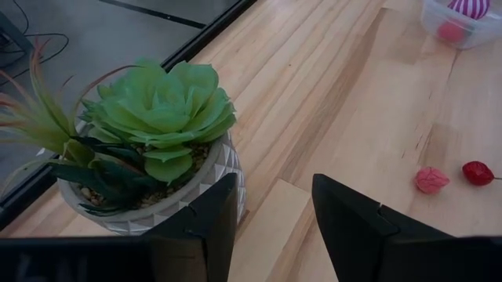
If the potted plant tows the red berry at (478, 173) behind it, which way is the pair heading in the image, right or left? Left
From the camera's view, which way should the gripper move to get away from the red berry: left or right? Left
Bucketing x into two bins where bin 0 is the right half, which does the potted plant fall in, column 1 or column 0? Column 1
